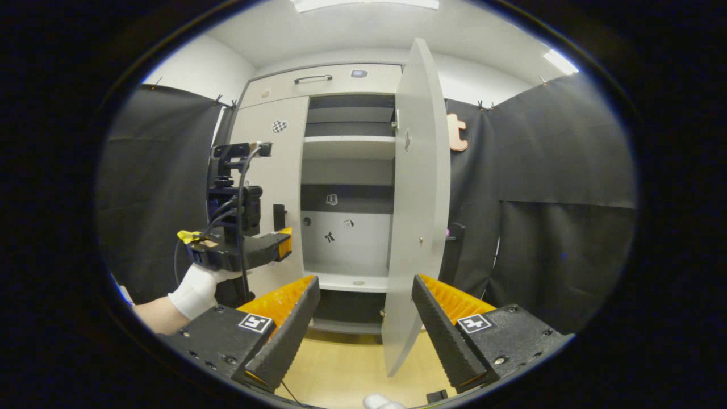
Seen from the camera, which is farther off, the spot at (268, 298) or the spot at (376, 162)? spot at (376, 162)
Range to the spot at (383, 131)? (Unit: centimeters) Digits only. 64.9
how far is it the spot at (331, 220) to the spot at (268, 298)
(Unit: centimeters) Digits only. 58.7
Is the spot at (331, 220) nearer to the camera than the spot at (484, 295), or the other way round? spot at (331, 220)
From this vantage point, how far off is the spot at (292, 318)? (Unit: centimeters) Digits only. 7.7
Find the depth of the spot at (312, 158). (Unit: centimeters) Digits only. 61.3
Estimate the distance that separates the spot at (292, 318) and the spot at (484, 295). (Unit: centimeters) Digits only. 113.6
